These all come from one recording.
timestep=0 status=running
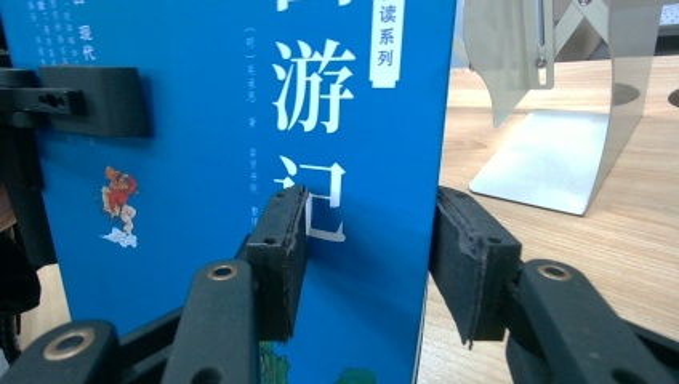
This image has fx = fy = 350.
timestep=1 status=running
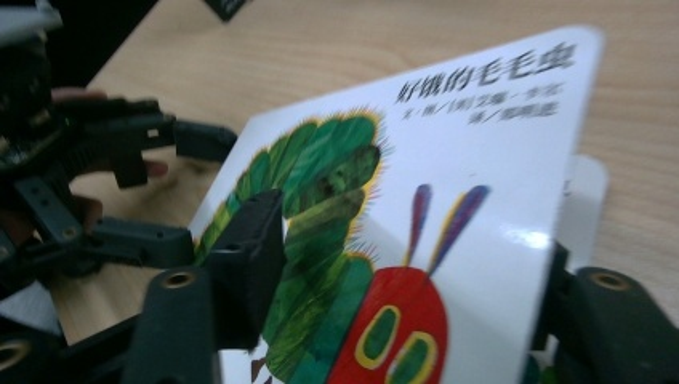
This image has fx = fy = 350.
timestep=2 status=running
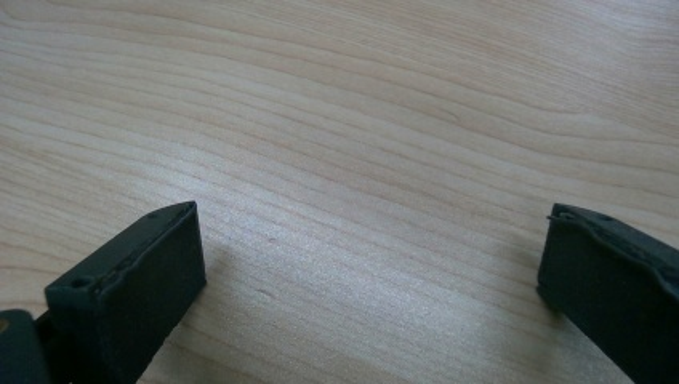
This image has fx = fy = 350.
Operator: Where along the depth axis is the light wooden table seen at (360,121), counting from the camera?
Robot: 0.121 meters.
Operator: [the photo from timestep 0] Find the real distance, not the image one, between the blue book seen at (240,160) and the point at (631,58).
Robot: 0.245 meters.
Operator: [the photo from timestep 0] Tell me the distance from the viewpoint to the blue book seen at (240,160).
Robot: 0.102 meters.
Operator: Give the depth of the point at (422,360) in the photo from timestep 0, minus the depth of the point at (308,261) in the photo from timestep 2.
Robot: 0.091 meters.
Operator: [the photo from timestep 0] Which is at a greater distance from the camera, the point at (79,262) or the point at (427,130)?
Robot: The point at (79,262).
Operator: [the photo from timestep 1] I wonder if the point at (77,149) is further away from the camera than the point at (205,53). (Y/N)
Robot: N.
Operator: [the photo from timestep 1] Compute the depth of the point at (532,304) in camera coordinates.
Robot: 0.063 meters.
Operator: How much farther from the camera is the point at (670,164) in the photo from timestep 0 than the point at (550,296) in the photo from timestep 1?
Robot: 0.161 meters.
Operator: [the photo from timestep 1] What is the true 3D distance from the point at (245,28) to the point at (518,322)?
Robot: 0.322 meters.
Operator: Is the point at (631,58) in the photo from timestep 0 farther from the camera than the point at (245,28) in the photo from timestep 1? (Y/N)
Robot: N.
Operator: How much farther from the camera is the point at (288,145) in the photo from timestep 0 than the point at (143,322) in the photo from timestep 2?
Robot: 0.032 meters.
